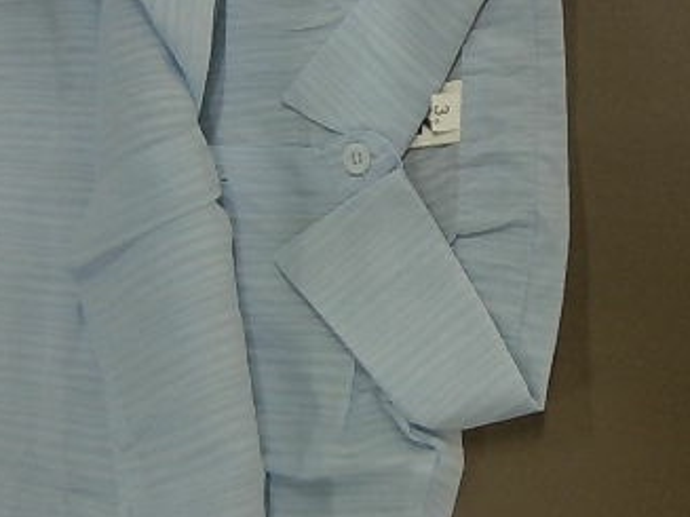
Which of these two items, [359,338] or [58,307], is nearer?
[359,338]

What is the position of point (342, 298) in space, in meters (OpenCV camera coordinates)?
(-0.001, 0.015, 0.380)

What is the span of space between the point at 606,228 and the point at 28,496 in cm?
26.0

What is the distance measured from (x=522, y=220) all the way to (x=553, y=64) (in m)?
0.061

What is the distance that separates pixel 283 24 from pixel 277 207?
78 mm

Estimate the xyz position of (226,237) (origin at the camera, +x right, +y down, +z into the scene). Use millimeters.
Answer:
(-47, -9, 398)

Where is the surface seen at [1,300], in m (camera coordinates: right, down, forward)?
(-0.150, 0.018, 0.445)

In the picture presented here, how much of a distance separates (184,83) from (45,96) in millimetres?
76

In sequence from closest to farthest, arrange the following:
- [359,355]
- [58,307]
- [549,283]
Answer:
[549,283], [359,355], [58,307]

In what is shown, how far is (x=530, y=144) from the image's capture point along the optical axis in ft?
1.167

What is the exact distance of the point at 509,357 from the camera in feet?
1.128

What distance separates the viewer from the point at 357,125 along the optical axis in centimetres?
38.7

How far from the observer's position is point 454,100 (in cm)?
37.0

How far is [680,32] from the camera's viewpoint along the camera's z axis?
13.43 inches

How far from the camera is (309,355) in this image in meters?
0.385

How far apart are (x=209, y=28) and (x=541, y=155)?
158mm

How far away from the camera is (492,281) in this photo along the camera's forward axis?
35.7 cm

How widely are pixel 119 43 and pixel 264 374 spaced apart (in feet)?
0.529

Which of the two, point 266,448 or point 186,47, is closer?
point 266,448

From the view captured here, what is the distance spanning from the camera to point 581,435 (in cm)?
34.0

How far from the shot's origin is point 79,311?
0.431 meters

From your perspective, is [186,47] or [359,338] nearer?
[359,338]

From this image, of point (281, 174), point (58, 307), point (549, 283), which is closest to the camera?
point (549, 283)
